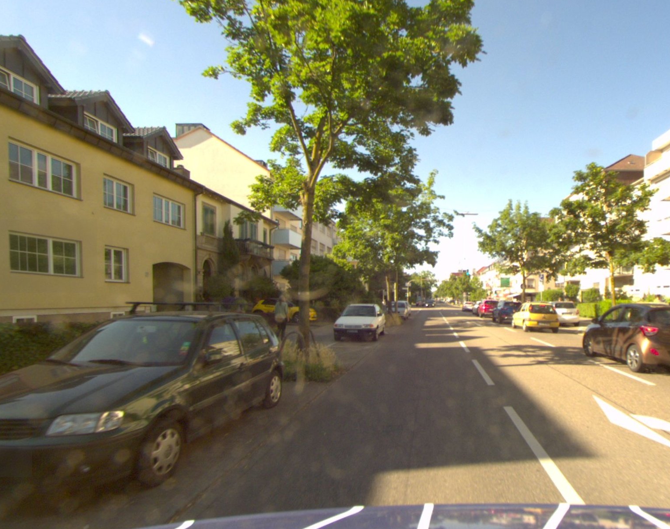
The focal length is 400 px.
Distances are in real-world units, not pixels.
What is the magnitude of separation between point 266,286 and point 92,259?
1159 centimetres

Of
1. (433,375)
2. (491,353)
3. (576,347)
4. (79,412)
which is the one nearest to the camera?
(79,412)

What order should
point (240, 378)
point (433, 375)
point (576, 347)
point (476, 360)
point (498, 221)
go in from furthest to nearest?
1. point (498, 221)
2. point (576, 347)
3. point (476, 360)
4. point (433, 375)
5. point (240, 378)

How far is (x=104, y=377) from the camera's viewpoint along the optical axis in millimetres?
4621

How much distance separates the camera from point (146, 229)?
859 inches

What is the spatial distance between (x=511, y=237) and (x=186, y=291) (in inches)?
885

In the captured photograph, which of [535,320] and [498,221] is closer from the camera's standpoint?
[535,320]

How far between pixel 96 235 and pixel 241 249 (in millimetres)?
10376

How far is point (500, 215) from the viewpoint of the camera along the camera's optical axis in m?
32.5

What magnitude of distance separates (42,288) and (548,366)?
16.9 metres

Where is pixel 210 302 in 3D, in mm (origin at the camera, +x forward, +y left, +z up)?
(24915, 6581, -2287)

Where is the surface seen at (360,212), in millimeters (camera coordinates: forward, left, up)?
(11685, -864, 1448)

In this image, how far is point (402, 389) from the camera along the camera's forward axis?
7.34 metres

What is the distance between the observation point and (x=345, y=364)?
10.6 m

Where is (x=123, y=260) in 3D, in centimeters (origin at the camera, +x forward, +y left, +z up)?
(2056, 888, 3)

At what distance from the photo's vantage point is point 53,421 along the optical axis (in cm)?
340

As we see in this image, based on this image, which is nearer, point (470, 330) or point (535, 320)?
point (535, 320)

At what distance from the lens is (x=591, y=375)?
288 inches

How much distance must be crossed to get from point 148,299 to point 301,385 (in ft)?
52.4

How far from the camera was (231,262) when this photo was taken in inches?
1091

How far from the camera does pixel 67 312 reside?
57.9ft

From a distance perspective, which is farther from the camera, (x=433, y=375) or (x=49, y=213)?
(x=49, y=213)

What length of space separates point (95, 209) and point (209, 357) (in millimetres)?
16422
